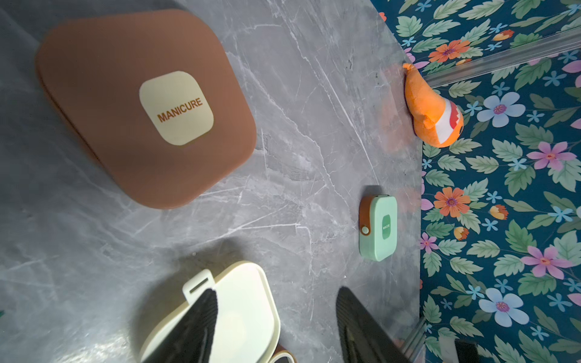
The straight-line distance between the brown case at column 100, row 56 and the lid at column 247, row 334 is 22.5 centimetres.
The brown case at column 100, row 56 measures 10.7 centimetres across.
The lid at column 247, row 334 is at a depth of 19.2 centimetres.
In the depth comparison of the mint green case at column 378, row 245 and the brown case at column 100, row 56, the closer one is the brown case.
